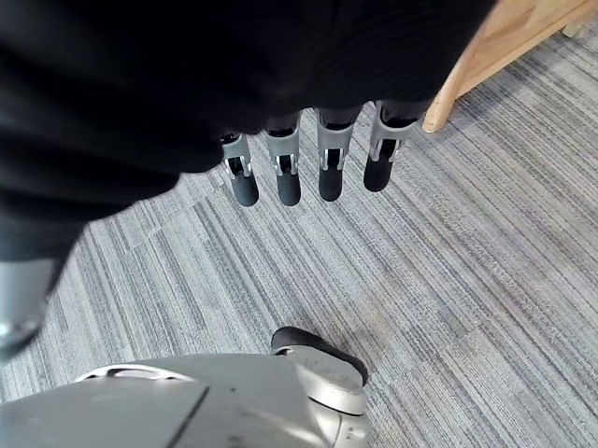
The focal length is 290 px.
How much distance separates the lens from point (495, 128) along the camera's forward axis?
1.982 ft

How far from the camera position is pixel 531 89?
61.2cm

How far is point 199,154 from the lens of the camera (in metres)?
0.069

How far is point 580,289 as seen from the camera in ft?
1.654

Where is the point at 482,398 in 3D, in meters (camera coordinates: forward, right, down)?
(0.492, 0.329, 0.267)

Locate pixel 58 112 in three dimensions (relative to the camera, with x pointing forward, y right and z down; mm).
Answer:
(58, -44, -25)

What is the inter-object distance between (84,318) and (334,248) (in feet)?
1.901

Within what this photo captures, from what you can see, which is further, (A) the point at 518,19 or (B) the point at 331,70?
(A) the point at 518,19

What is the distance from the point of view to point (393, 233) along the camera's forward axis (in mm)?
586

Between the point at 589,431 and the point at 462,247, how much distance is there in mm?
341

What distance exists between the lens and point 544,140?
0.582m

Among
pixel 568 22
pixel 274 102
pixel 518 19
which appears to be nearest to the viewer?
pixel 274 102

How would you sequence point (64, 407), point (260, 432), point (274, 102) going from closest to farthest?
point (274, 102)
point (64, 407)
point (260, 432)

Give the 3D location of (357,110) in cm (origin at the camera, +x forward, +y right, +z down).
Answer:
(10.9, 2.7, -4.7)

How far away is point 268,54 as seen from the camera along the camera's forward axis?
5.6cm

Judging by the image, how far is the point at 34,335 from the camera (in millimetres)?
110

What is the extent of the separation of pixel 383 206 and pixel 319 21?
582mm

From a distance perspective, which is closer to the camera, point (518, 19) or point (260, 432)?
point (260, 432)

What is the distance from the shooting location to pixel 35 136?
6.0 cm

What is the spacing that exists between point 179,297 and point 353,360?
0.369 meters

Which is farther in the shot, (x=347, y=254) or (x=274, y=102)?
(x=347, y=254)

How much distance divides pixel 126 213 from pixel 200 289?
10.59 inches

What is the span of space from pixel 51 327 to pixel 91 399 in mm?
728
